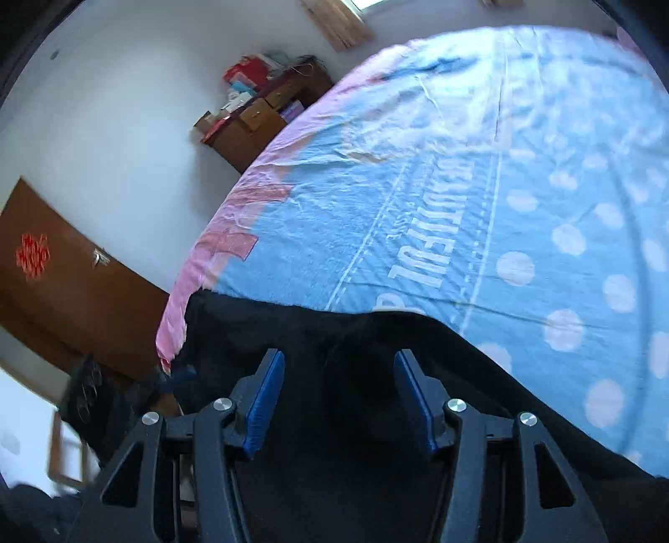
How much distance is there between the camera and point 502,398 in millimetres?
117

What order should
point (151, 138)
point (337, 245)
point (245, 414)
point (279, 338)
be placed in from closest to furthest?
point (245, 414) → point (279, 338) → point (337, 245) → point (151, 138)

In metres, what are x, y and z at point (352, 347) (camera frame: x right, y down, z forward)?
(0.011, 0.043, 0.179)

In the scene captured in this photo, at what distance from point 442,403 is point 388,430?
0.284 ft

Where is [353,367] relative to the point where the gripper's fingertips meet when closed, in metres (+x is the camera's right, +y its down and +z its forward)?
(0.010, 0.020, 0.043)

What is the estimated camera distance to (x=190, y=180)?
1.719m

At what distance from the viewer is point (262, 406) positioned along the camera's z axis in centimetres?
8.3

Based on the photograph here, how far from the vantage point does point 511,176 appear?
19.1 cm

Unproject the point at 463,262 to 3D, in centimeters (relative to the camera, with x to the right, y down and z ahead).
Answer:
(9.9, -1.9, 18.4)

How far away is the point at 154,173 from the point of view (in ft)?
4.875

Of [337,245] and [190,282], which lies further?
[190,282]

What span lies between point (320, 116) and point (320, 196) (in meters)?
0.340

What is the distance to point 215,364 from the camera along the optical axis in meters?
0.261

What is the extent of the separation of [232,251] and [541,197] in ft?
1.478

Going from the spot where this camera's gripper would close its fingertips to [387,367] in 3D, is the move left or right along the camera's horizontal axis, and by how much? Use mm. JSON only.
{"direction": "right", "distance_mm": 32}

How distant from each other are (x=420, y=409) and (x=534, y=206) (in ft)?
0.652

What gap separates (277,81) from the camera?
4.953 feet

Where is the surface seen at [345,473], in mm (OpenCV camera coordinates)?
(6, 129, 143)

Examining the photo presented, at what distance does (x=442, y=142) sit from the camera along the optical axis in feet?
0.885

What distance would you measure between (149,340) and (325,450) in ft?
6.816

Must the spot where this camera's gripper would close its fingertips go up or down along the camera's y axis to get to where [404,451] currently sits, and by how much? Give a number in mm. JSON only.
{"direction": "down", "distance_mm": 67}

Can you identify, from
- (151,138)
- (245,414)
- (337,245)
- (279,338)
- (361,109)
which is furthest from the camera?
(151,138)

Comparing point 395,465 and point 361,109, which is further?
point 361,109

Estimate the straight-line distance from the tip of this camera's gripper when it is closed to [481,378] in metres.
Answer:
0.088

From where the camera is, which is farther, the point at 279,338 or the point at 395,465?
the point at 279,338

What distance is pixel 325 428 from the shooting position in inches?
6.61

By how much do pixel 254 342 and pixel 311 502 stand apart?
0.516ft
